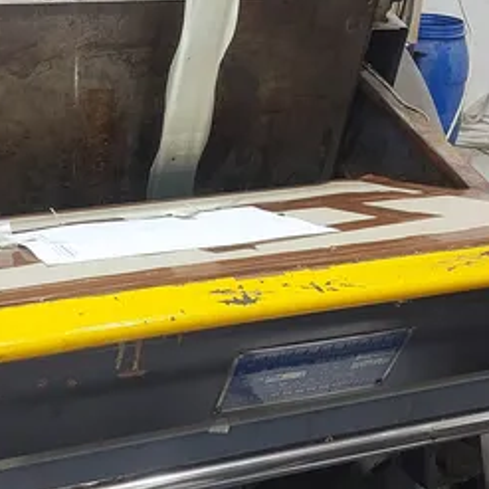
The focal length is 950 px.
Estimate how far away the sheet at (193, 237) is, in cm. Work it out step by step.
Edge pixels: (19, 247), (304, 220)
True size ≈ 31.5 cm
Size in pixels = √((304 − 19)² + (247 − 220)²) = 286 px
Distance from the camera = focal length × true size ÷ size in pixels = 950 × 31.5 ÷ 286 = 104.6 cm
